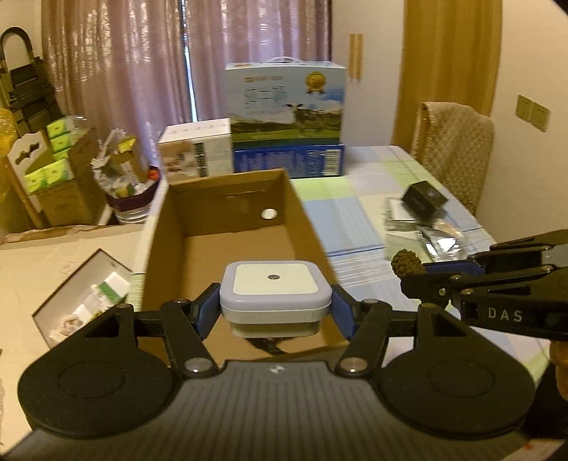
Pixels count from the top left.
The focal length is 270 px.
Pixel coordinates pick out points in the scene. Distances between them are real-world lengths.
1. The spot at pixel (x=124, y=146) and the spot at pixel (x=360, y=53): distance? A rough figure will do.
about 1132mm
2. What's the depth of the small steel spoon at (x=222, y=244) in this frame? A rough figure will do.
not visible
3. white square night light visible? True or false?
true
4. What's the length of the vector from the open cardboard box at (x=227, y=227) to the spot at pixel (x=173, y=322)? A rough figure will do.
about 439mm
